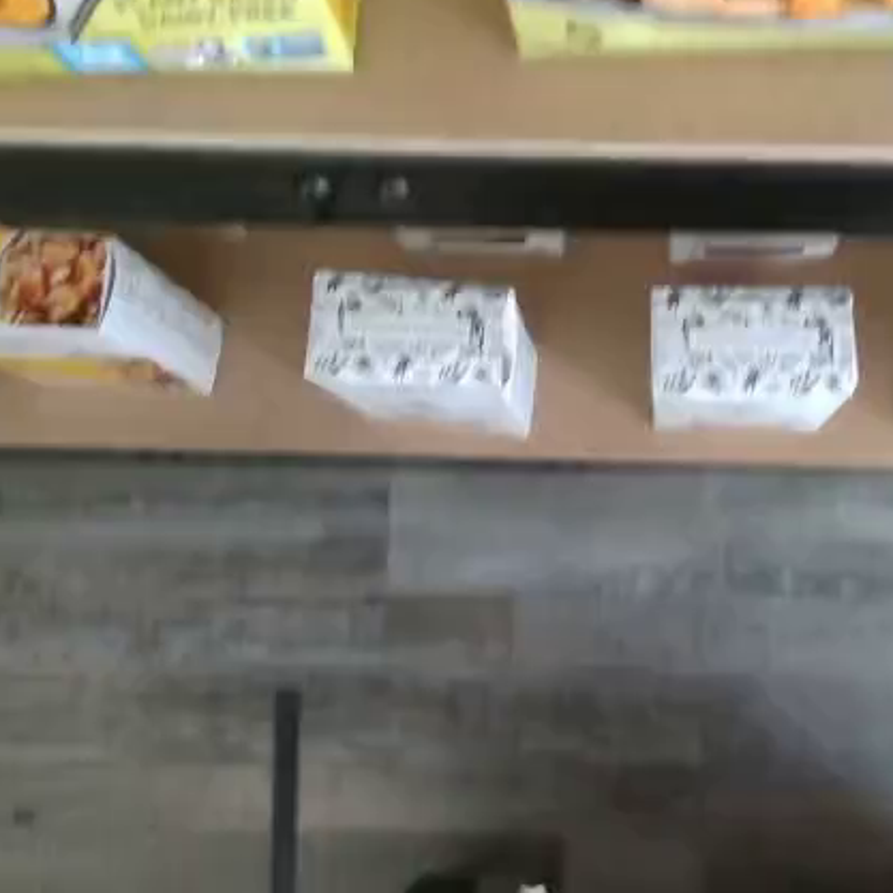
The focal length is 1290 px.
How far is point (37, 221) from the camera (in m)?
0.369
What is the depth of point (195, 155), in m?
0.318
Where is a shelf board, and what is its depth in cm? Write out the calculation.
Location: (583, 303)
Edges: (556, 459), (560, 260)
Apparent size = sqrt((560 - 556)^2 + (459 - 260)^2) = 199 px
Physical size: about 15.1 cm
Distance from the camera = focal length * physical size / apparent size = 1290 * 15.1 / 199 = 97.9 cm
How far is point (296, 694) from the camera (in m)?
0.994
